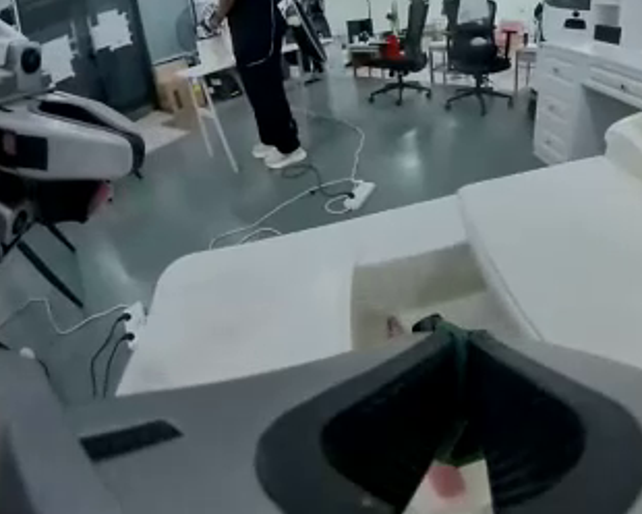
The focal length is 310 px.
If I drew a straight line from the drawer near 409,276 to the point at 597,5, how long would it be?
Just about 2.02 m.

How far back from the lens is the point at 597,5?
I'd say 0.87 m.

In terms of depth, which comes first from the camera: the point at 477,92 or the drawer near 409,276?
Pretty sure it's the drawer near 409,276.

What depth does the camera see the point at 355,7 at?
About 3.95 m.

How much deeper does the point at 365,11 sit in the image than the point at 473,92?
Depth difference is 1.39 m.

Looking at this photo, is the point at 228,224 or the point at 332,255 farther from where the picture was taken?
It would be the point at 228,224.

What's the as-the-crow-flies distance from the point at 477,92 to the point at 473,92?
I'd say 0.16 m.

